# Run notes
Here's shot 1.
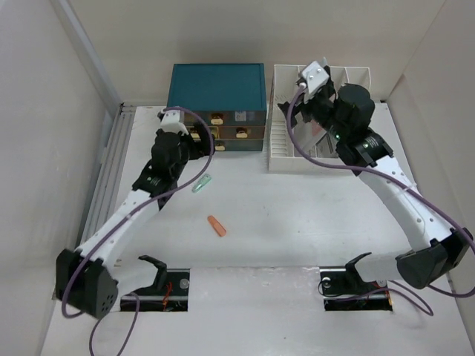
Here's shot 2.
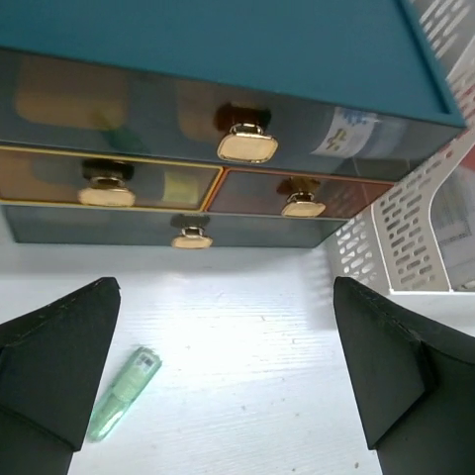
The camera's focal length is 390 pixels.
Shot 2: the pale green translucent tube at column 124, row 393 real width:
0.024 meters
